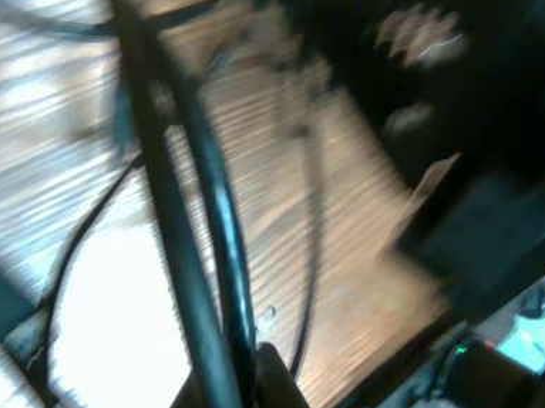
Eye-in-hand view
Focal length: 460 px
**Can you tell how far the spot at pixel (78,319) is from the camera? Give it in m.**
0.231 m

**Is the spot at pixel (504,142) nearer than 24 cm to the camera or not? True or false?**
True

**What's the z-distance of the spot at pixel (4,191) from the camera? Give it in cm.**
19.3 cm

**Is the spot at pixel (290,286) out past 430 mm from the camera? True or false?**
False

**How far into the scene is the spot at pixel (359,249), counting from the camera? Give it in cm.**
34.0 cm

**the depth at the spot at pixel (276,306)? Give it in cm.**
31.1 cm

